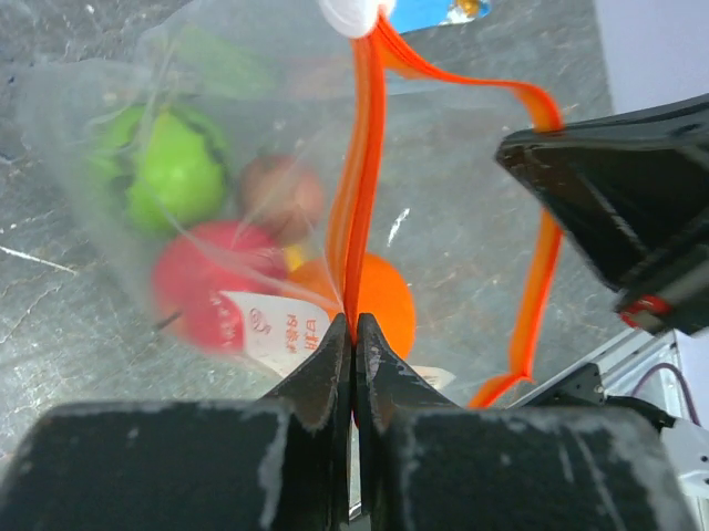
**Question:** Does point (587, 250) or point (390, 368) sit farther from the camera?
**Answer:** Of point (587, 250) and point (390, 368), the one sitting further away is point (587, 250).

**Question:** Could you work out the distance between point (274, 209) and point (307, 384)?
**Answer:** The vector from point (274, 209) to point (307, 384) has a length of 307 mm.

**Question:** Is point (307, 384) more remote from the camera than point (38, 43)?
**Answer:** no

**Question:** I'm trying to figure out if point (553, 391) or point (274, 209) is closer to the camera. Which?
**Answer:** When point (553, 391) and point (274, 209) are compared by distance to the camera, the closer is point (274, 209).

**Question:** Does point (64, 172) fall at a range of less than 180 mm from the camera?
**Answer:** no

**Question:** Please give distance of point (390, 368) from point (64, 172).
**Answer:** As the crow flies, point (390, 368) to point (64, 172) is 321 mm.

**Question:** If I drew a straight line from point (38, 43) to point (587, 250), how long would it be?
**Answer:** A string stretched from point (38, 43) to point (587, 250) would measure 377 mm.

